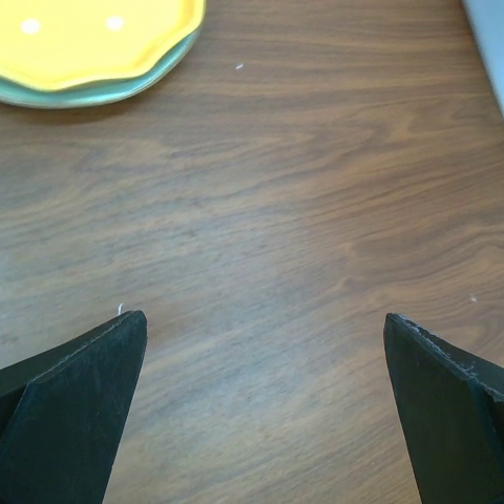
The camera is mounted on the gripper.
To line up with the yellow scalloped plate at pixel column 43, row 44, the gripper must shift left.
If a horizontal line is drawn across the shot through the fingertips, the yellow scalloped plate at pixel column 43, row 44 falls above it.
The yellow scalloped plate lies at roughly 23 cm from the camera.
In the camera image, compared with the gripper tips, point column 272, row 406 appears lower.
